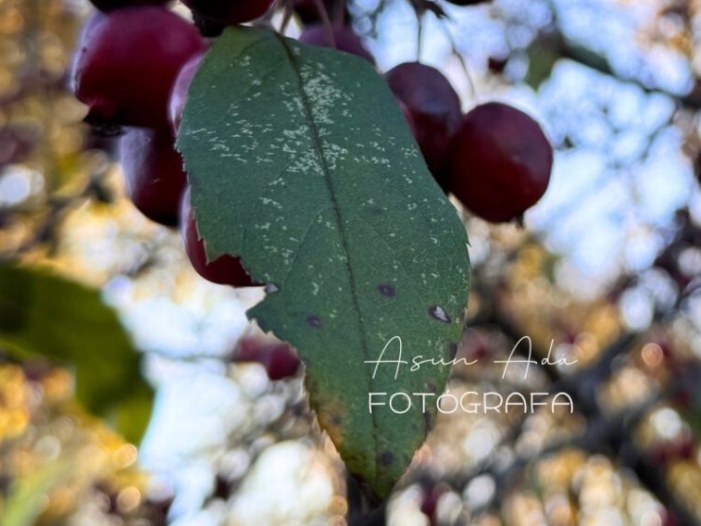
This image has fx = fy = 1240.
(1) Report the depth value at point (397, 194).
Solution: 14.9 cm
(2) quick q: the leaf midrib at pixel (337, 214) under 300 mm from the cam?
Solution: yes
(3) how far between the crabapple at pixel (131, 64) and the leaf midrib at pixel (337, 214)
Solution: 4.2 cm
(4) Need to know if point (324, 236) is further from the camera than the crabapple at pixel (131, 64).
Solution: no
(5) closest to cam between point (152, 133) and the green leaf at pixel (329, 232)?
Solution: the green leaf at pixel (329, 232)
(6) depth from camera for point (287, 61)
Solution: 16.1 cm
